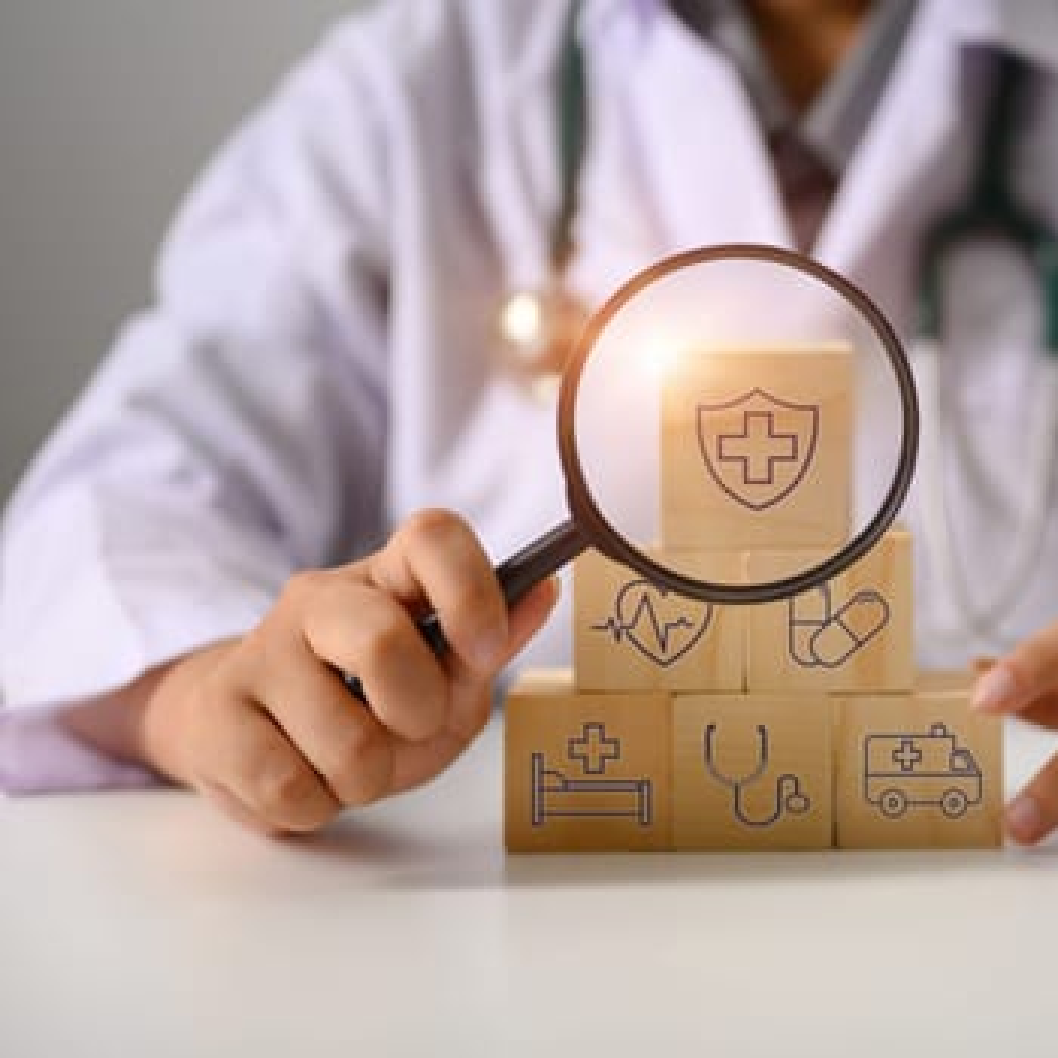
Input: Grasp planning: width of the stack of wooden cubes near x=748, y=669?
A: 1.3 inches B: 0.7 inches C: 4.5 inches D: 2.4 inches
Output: C: 4.5 inches
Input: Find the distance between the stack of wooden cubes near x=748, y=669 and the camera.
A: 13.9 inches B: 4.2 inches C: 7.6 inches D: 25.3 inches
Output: D: 25.3 inches
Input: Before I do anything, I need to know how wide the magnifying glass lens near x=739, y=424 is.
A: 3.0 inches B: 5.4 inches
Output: A: 3.0 inches
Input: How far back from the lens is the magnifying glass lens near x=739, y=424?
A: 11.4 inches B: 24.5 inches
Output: B: 24.5 inches
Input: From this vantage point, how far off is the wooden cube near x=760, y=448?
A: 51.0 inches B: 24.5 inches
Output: B: 24.5 inches
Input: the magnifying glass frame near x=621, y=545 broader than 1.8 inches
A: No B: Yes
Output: B: Yes
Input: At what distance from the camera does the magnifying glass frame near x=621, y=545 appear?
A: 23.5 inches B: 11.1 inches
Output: A: 23.5 inches
